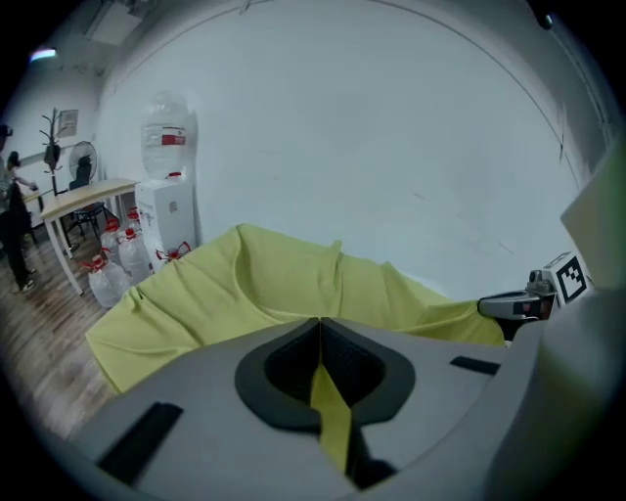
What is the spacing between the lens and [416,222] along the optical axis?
0.618m

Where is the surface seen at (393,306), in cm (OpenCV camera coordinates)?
(22.4, 16.5, 36.9)

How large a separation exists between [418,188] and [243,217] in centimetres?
90.3

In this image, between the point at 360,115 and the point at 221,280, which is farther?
the point at 360,115

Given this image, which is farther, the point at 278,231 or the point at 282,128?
the point at 278,231

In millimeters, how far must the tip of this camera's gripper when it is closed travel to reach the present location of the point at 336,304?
239

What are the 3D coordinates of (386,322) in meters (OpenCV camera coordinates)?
(0.178, 0.181, 0.315)

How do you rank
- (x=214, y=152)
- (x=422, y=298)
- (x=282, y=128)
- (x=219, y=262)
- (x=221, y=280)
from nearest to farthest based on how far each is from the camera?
(x=221, y=280)
(x=219, y=262)
(x=422, y=298)
(x=282, y=128)
(x=214, y=152)

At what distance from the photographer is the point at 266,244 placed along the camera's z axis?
1.568 feet

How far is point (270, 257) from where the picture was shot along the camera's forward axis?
1.380 ft

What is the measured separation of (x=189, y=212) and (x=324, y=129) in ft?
3.056

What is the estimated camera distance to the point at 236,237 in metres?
0.463

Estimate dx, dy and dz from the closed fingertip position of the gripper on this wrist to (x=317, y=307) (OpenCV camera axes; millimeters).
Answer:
(0, 77, 199)

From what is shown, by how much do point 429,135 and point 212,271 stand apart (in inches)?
36.87

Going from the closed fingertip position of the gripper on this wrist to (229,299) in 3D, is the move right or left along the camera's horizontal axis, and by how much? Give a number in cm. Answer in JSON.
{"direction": "left", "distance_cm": 17.5}

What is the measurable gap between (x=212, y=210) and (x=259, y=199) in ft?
1.166

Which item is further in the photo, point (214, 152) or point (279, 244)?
point (214, 152)

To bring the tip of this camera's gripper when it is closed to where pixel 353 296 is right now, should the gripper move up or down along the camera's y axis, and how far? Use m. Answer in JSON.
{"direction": "down", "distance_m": 0.075}

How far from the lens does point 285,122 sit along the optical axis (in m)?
0.540

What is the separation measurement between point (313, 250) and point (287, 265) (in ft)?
0.474

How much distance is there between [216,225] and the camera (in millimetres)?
833

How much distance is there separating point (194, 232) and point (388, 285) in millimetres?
1191

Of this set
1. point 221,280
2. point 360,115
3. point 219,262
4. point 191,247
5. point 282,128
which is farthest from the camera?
point 191,247

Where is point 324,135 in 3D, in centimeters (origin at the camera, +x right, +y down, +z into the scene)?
(4.5, -48.5, 54.3)

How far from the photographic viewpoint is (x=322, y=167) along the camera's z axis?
0.604 metres

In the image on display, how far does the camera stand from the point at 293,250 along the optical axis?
0.487 meters

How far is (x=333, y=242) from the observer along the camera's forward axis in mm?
741
